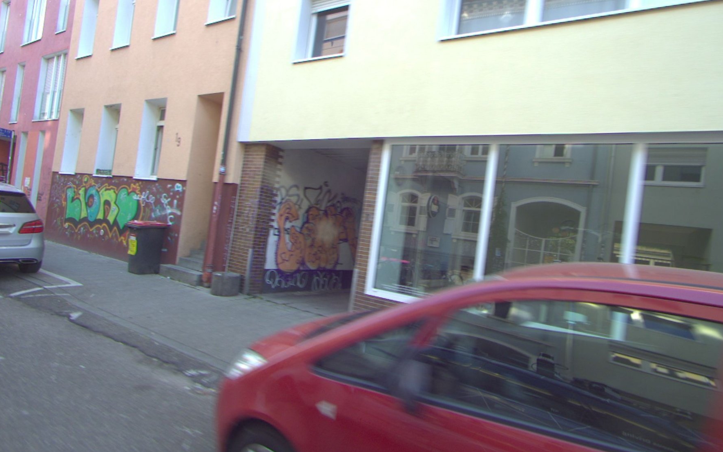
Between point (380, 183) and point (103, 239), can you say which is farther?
point (103, 239)

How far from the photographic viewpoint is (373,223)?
6234 mm

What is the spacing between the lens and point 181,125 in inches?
352

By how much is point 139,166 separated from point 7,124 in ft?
30.9

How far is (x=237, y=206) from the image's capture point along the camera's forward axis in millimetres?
7984

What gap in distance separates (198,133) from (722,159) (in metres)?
9.34

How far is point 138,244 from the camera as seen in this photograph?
27.1ft

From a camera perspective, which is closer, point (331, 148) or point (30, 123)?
point (331, 148)

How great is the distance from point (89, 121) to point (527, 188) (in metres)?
11.9

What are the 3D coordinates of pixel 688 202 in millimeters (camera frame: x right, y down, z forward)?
(7097, -496, 8546)

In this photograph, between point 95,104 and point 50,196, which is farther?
point 50,196

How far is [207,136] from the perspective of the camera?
29.7ft

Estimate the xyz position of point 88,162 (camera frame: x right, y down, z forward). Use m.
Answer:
(-7.35, -1.65, 11.13)

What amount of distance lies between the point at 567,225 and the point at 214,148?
8.56 m

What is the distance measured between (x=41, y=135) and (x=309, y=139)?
1176 cm

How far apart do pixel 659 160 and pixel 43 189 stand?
16.2 meters

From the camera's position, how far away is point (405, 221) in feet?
22.7

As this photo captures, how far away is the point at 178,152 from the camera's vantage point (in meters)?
8.95

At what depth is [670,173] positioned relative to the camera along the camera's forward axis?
22.7 ft

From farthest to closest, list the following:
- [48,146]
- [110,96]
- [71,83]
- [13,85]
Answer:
[13,85]
[48,146]
[71,83]
[110,96]

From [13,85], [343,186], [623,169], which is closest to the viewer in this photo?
[623,169]

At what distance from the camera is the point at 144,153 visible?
9.96 m

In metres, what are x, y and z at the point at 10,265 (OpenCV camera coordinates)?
(-6.10, 0.67, 7.18)
